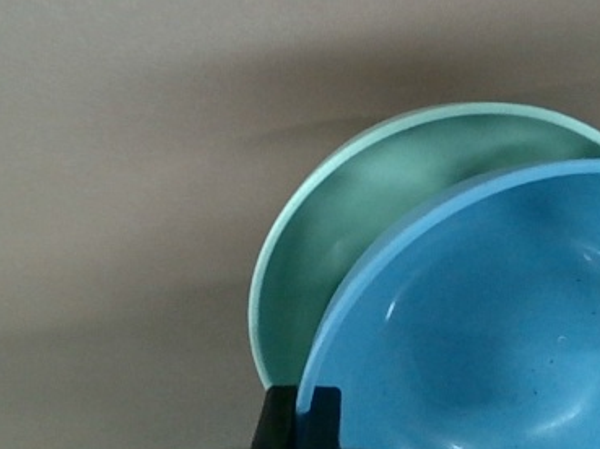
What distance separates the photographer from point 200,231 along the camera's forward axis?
23.9 cm

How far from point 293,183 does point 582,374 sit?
0.116m

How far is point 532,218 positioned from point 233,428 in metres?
0.168

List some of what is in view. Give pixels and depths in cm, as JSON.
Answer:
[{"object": "green bowl", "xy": [371, 207], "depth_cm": 19.6}]

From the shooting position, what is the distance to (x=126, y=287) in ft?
0.813

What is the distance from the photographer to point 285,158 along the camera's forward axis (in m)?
0.229

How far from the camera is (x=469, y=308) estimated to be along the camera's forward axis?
177 millimetres

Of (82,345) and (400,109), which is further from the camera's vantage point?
(82,345)

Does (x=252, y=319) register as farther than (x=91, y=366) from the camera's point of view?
No

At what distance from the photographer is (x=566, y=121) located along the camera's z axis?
0.173 metres

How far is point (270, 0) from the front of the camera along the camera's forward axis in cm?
20.7

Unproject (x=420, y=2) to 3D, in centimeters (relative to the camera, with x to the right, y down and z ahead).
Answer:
(4.1, -7.5, 20.7)

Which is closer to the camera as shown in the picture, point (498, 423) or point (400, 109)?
point (498, 423)

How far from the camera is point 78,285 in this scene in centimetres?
24.7

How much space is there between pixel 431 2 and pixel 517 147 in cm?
6.3

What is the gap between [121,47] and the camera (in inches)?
8.39

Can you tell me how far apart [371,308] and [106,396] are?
143 millimetres

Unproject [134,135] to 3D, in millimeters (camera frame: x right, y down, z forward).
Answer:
(-58, -32, 225)
